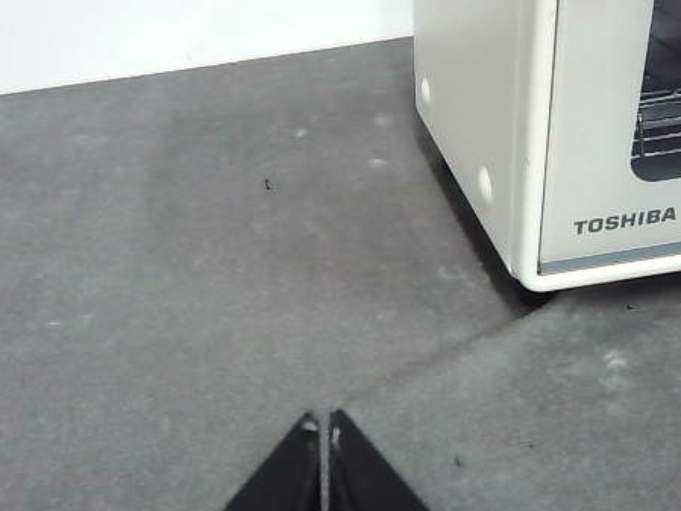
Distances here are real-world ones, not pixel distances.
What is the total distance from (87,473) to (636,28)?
256 mm

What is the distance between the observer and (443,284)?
343 millimetres

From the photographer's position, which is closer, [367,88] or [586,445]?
[586,445]

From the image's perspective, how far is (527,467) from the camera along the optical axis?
24.7cm

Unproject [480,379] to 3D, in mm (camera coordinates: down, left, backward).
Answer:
(52, -58, -285)

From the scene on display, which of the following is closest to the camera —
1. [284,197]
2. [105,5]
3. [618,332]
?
[618,332]

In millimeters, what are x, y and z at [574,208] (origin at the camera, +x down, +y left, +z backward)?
(-18, -92, -275)

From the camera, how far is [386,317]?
12.82 inches

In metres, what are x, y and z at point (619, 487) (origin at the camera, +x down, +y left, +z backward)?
(0.079, -0.095, -0.237)

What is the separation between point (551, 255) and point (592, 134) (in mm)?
53

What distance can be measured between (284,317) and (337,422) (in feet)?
0.72

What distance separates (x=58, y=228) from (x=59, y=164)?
0.10m

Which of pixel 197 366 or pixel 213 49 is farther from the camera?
pixel 213 49

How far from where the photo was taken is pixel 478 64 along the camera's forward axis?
0.30 metres

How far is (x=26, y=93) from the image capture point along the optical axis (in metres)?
0.66

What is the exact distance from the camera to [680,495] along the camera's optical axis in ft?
0.76

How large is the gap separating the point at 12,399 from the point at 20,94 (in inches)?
17.61

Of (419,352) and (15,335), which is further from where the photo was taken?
(15,335)

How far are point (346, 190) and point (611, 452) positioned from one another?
238 millimetres

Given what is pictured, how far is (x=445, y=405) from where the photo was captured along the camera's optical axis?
0.903 feet

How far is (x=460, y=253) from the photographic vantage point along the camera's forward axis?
0.36 m

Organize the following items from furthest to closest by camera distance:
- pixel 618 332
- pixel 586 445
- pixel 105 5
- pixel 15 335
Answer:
1. pixel 105 5
2. pixel 15 335
3. pixel 618 332
4. pixel 586 445

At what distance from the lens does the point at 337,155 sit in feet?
1.58
